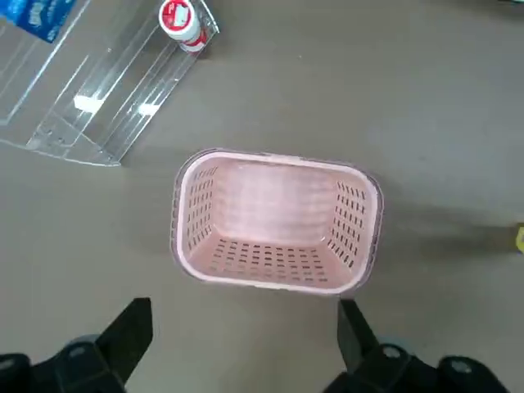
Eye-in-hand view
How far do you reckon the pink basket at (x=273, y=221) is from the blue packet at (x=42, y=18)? Approx. 0.457m.
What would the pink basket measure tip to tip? Approx. 0.298m.
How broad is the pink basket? Approx. 0.198m.
